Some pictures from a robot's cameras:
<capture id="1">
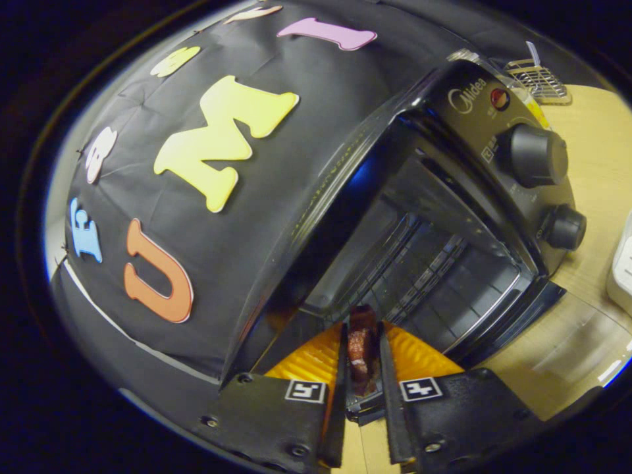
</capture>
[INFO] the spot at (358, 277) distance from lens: 0.399 m
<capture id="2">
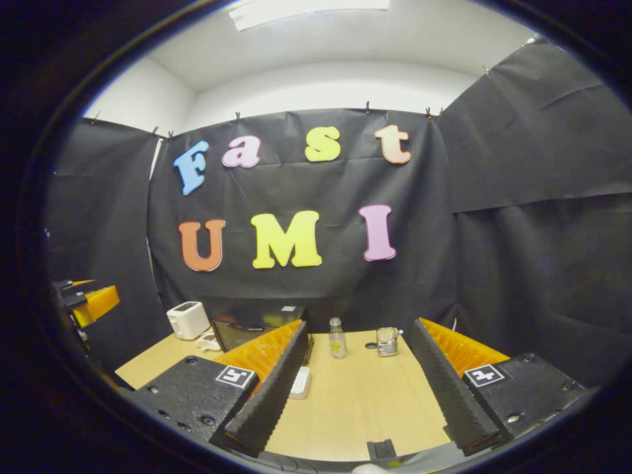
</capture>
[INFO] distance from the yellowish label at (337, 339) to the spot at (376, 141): 1.119 m
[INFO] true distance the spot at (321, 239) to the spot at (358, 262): 0.219 m
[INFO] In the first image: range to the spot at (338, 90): 0.372 m
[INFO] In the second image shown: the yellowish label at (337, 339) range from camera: 0.663 m
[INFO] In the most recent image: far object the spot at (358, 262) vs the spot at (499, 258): The spot at (358, 262)
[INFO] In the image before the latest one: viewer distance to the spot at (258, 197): 0.450 m
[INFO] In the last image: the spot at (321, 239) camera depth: 1.033 m
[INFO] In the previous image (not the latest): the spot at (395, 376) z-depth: 0.059 m
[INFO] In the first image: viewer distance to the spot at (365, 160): 0.063 m
